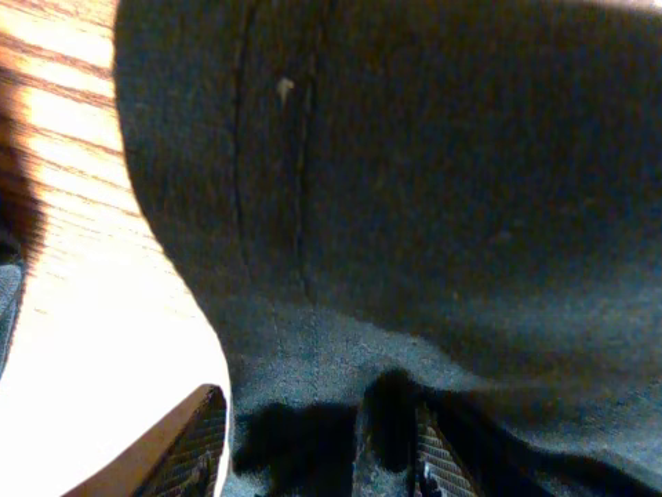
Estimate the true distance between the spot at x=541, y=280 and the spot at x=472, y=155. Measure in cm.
It comes to 2.4 centimetres.

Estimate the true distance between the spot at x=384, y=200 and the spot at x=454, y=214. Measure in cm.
It comes to 1.1 centimetres.

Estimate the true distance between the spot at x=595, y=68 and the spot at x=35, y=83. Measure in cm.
It comes to 8.4 centimetres.

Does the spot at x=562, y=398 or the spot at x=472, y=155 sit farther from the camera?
The spot at x=562, y=398 sits farther back.

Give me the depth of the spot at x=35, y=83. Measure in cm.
Maybe 7.3 centimetres.

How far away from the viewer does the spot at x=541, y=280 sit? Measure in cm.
I'd say 7.1 centimetres.

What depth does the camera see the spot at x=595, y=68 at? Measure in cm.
It's 5.5 centimetres away.

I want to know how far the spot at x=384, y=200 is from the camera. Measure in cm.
7.1 centimetres from the camera.

